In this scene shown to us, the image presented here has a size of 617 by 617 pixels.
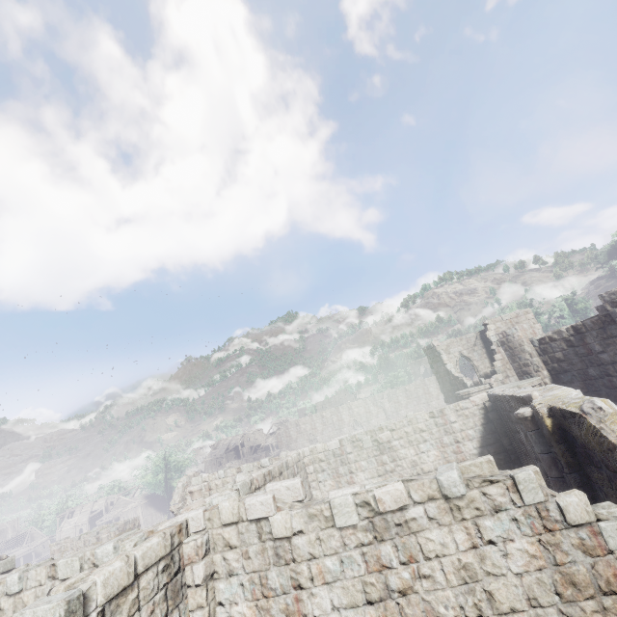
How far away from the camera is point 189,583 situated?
5762mm

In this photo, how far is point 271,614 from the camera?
5547mm

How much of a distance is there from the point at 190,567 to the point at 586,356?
1602 centimetres

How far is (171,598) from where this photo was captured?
17.6 feet

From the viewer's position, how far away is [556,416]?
8695 mm

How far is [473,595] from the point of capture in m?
4.94

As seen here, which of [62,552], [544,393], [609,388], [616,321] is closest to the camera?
[544,393]

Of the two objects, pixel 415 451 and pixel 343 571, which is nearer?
pixel 343 571

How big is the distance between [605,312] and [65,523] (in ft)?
308

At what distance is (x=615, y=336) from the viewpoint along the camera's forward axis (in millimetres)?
12062

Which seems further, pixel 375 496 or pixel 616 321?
pixel 616 321

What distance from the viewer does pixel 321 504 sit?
5836mm

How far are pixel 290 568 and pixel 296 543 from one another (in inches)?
16.3

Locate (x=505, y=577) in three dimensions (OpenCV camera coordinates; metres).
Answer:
(3.14, 4.29, 4.91)

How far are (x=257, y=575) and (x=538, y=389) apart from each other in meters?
9.81

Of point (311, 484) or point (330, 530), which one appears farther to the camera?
point (311, 484)

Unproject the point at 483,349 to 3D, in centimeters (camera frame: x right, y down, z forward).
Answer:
(1566, 367, 2761)

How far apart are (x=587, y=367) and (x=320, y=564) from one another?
46.0 ft

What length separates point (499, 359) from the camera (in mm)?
21219

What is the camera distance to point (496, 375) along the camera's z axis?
20.7 meters

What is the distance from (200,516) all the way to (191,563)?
0.75 metres

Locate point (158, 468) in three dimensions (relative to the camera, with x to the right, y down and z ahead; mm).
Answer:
(-31191, 33197, 64188)

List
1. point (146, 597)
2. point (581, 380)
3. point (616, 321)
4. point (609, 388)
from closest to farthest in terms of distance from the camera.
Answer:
1. point (146, 597)
2. point (616, 321)
3. point (609, 388)
4. point (581, 380)
